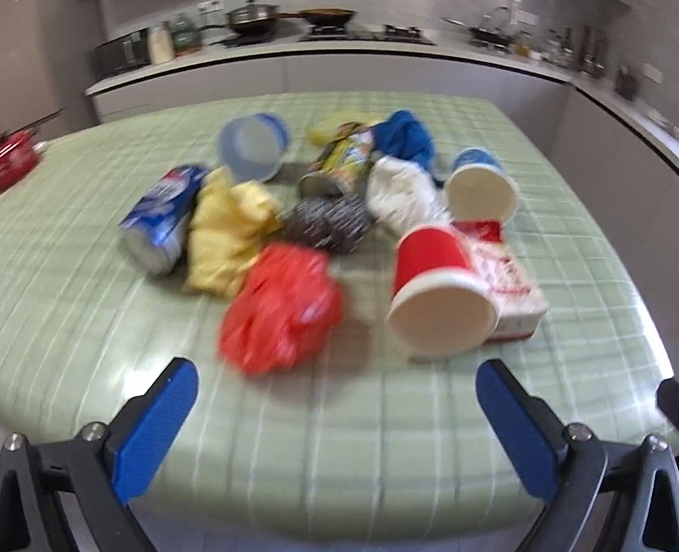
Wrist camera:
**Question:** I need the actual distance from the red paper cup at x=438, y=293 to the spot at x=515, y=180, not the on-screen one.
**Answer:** 28.7 cm.

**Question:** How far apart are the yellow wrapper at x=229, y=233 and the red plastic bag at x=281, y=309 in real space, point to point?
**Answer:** 10.7 cm.

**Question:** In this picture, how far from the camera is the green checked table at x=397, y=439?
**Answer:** 16.8 cm.

